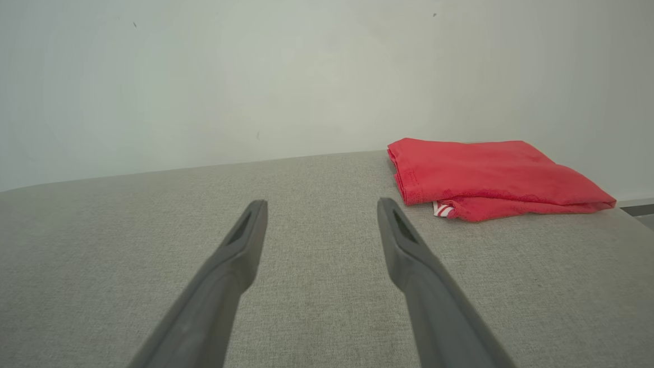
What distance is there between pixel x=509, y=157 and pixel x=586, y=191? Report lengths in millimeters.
88 mm
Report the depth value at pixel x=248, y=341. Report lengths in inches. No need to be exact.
7 in
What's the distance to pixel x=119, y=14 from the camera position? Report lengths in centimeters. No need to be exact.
52 cm
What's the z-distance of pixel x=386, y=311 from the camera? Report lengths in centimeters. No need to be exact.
20 cm
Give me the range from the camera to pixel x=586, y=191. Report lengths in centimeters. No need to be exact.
27 cm
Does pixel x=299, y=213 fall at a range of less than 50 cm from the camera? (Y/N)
Y
